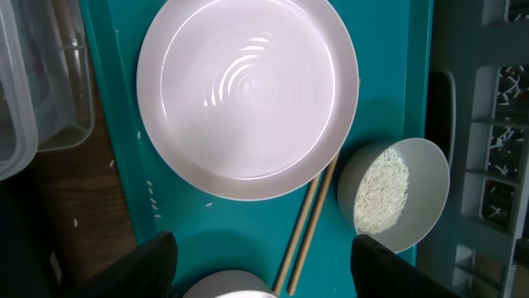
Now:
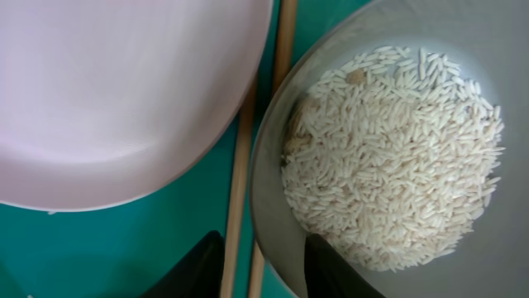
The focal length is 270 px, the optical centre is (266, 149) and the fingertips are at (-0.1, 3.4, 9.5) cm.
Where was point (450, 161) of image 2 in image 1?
[394, 187]
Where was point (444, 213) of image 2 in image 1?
[393, 208]
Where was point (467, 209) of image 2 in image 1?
[399, 205]
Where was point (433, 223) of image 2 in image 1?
[390, 212]
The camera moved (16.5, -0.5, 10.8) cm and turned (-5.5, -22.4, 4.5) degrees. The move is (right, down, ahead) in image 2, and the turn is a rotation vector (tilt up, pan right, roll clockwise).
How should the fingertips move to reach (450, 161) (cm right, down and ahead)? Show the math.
Same point in image 1: (394, 187)
Lens distortion: small
With the camera's turn undone = (394, 187) rotated by (5.5, 22.4, -4.5) degrees = (564, 150)
Parallax in x = 564 − 450 = 114 px
Pixels from centre = 564 − 266 = 298 px
Depth = (focal length × move right − pixels from centre × move ahead) ÷ parallax = (270 × 16.5 − 298 × 10.8) ÷ 114 = (4455 − 3218.4) ÷ 114 = 1236.6 ÷ 114 = 10.8 cm
Right of the camera = (x − centre x) × depth ÷ focal length = (450 − 266) × 10.8 ÷ 270 = 7.4 cm
Down from the camera = (y − centre y) × depth ÷ focal length = (161 − 149) × 10.8 ÷ 270 = 0.5 cm
Offset = (right, down, depth) − fingertips = (7.4, 0.5, 10.8) − (-0.1, 3.4, 9.5) = (7.5, -2.9, 1.3) cm
Would closing now pinch that exact spot? no
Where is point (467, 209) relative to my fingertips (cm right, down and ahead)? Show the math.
Same point in image 1: (399, 205)
Lens distortion: small
With the camera's turn undone = (399, 205) rotated by (5.5, 22.4, -4.5) degrees = (573, 174)
Parallax in x = 573 − 467 = 106 px
Pixels from centre = 573 − 266 = 307 px
Depth = (focal length × move right − pixels from centre × move ahead) ÷ parallax = (270 × 16.5 − 307 × 10.8) ÷ 106 = (4455 − 3315.6) ÷ 106 = 1139.4 ÷ 106 = 10.7 cm
Right of the camera ≈ 8.1 cm
Down from the camera ≈ 2.4 cm
Offset = (right, down, depth) − fingertips = (8.1, 2.4, 10.7) − (-0.1, 3.4, 9.5) = (8.2, -1.0, 1.2) cm
Would closing now pinch that exact spot? no
